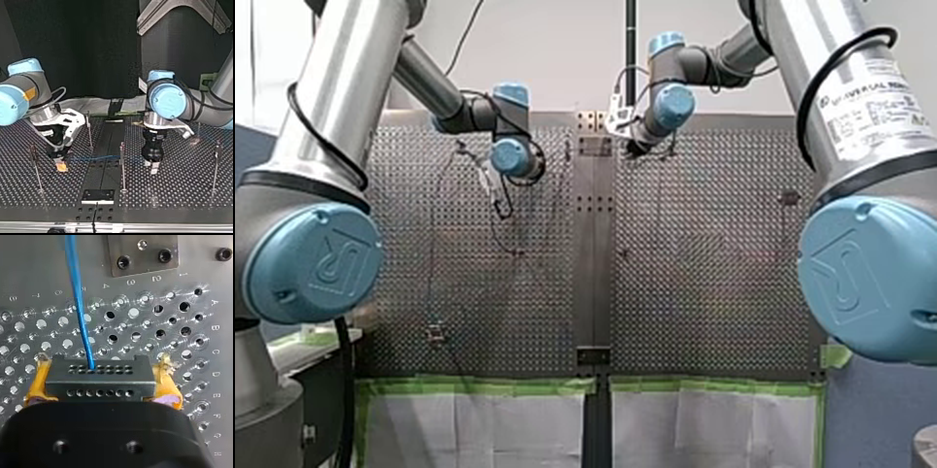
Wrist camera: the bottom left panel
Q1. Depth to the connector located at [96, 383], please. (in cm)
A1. 11.0

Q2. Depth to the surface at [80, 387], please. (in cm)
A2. 11.0

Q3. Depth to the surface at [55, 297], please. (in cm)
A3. 24.2

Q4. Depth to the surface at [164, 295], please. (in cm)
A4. 23.5

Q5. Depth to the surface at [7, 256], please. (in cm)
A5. 23.5

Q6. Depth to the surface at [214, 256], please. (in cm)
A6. 22.3

